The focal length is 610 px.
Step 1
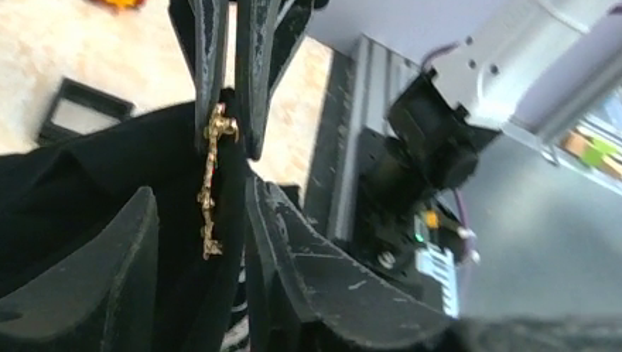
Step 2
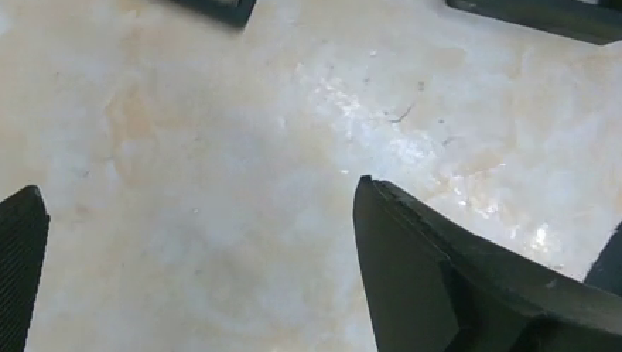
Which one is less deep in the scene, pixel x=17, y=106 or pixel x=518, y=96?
Pixel x=17, y=106.
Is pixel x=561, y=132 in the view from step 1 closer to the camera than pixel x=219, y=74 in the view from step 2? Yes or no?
No.
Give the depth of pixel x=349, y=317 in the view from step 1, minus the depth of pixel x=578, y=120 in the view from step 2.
-18.9 centimetres.
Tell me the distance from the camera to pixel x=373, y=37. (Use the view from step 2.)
~25.2 centimetres.
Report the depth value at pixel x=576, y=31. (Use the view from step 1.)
~49.2 centimetres.
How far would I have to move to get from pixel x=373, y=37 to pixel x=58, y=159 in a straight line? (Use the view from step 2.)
~13.5 centimetres.
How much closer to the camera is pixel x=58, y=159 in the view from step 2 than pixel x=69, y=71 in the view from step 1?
32.2 centimetres.
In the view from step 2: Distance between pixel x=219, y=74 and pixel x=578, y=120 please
~14.6 centimetres.
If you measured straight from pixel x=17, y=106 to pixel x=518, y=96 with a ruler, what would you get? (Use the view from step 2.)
~20.0 centimetres.
